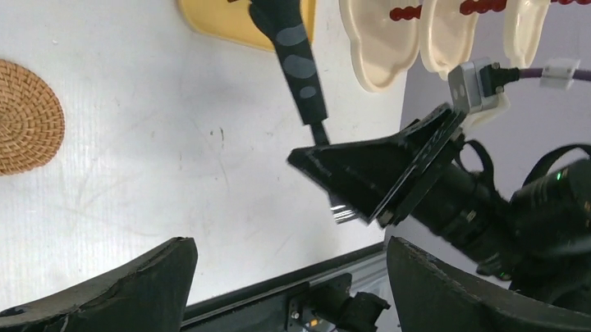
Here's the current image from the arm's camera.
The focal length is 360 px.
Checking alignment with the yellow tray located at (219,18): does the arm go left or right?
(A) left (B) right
(A) left
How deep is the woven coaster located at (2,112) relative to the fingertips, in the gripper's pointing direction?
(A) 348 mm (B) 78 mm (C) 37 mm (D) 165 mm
(D) 165 mm
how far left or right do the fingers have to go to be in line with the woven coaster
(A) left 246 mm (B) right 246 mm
(A) left 246 mm
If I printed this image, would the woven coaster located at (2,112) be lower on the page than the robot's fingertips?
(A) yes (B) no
(B) no
